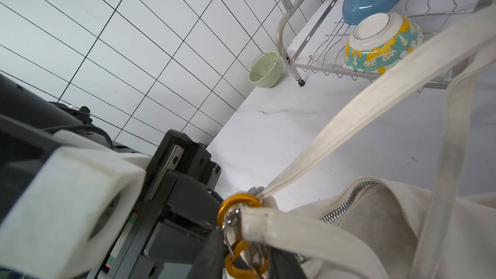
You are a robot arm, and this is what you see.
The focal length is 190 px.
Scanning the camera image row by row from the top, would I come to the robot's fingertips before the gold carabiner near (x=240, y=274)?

yes

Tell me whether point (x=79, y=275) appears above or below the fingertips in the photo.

below

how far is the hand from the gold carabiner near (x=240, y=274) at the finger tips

1.9cm

